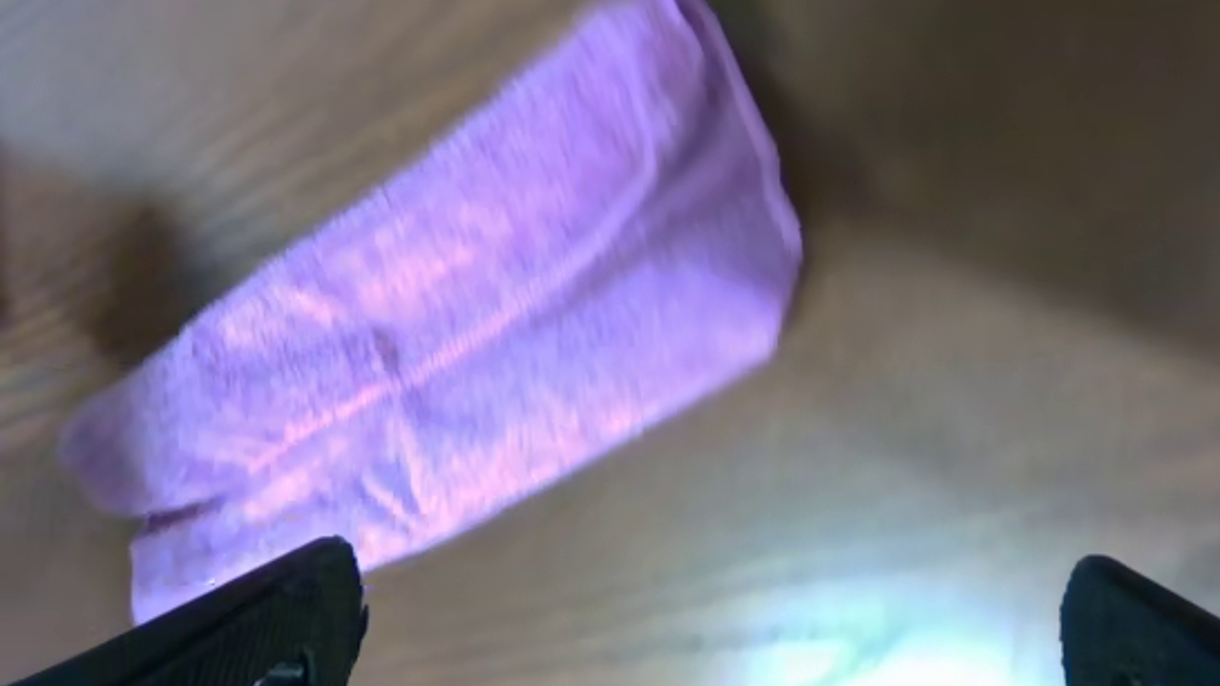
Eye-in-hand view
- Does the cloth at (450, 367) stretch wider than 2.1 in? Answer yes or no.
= yes
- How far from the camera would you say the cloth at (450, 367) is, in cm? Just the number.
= 22.3
